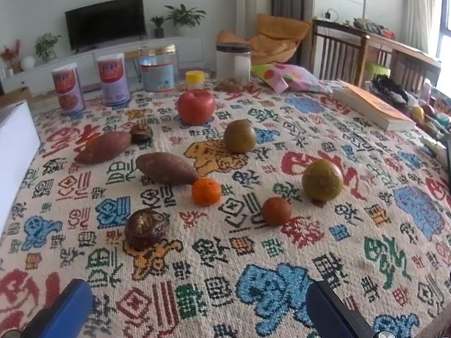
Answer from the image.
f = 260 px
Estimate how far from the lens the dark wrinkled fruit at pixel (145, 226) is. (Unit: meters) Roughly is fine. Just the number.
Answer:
0.25
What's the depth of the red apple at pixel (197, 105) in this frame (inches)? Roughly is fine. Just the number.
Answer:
16
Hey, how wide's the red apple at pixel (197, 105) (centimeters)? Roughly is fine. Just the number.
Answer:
7
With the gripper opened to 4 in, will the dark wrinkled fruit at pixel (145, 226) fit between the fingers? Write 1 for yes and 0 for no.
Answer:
1
